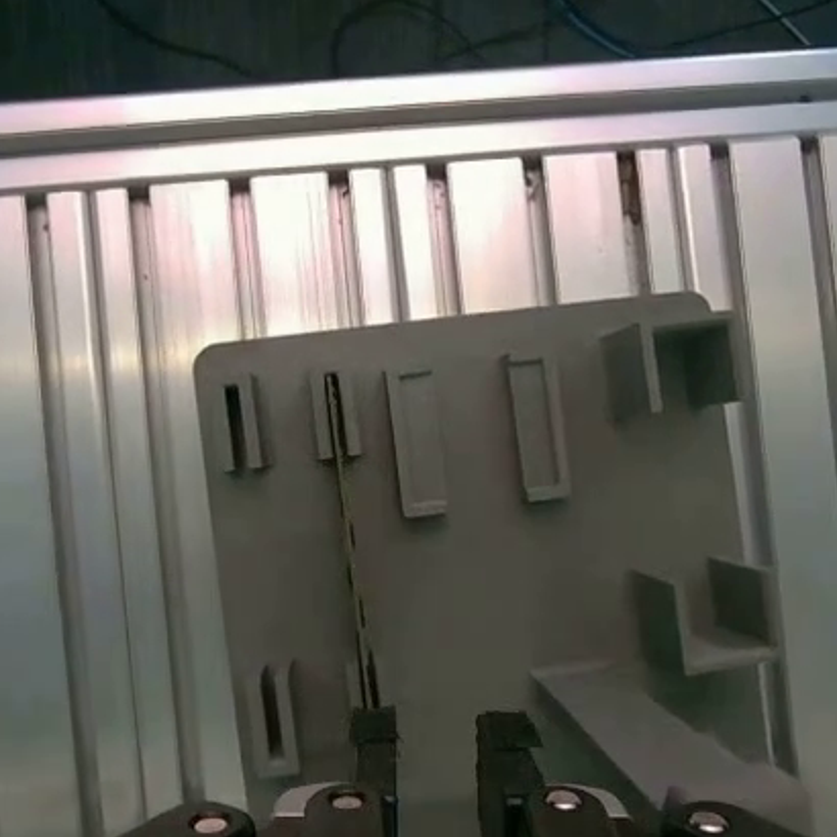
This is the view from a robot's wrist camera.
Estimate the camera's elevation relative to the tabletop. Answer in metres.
0.322 metres.
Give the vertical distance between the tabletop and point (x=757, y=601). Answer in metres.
0.040 metres.
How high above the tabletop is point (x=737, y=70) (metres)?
0.000 metres.
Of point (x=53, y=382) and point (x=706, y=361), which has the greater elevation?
Point (x=706, y=361).
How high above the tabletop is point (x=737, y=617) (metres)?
0.026 metres.
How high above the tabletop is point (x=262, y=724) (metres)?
0.028 metres.
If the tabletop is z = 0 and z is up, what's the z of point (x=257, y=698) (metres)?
0.028 metres.
